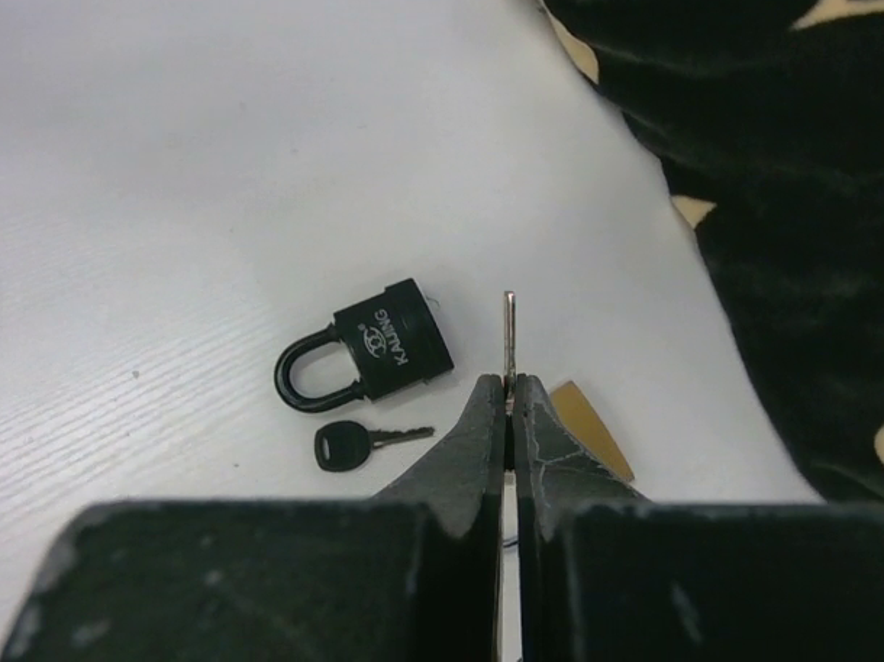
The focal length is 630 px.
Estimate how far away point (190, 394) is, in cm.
32.2
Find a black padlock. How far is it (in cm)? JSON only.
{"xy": [383, 328], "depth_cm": 33.5}
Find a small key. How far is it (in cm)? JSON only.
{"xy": [344, 443], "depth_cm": 32.8}
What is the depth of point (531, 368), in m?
0.37
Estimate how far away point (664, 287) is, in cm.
41.4
